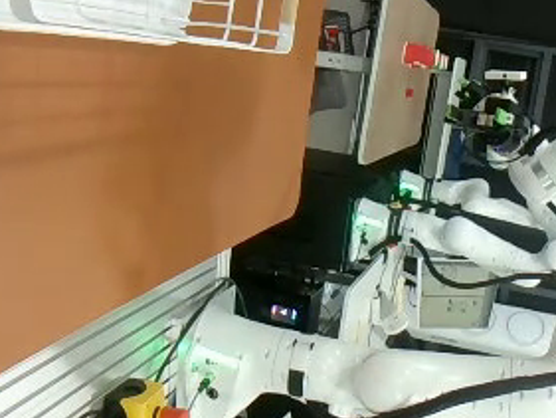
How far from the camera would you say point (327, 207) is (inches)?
87
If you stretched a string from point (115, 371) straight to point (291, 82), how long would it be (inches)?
21
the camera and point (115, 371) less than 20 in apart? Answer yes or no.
No.
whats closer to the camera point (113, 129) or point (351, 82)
point (113, 129)
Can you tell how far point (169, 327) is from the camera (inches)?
43
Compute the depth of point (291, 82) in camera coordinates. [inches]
46
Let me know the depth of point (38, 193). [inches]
23
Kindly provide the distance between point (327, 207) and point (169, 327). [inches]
46
